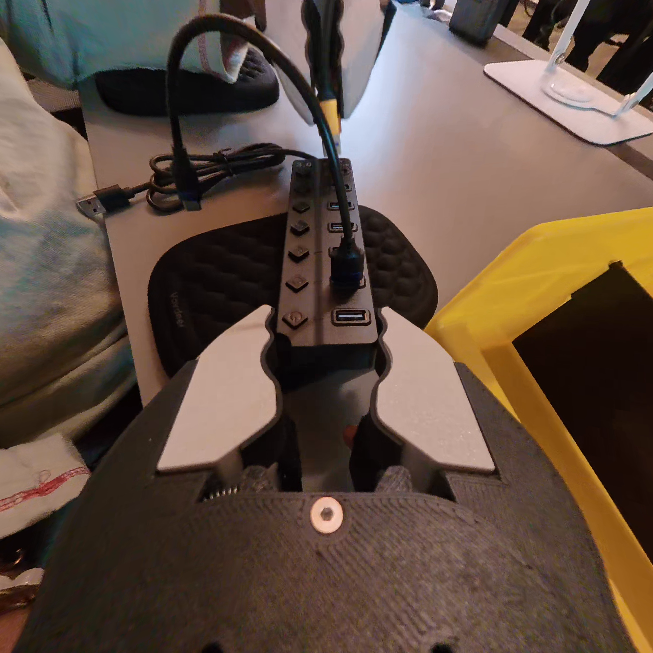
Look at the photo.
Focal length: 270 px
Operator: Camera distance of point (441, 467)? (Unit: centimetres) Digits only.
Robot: 6.2
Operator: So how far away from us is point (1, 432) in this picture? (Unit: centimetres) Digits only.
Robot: 19.4
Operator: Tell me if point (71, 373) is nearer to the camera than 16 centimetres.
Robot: no
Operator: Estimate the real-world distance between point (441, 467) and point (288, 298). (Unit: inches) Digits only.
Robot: 3.7
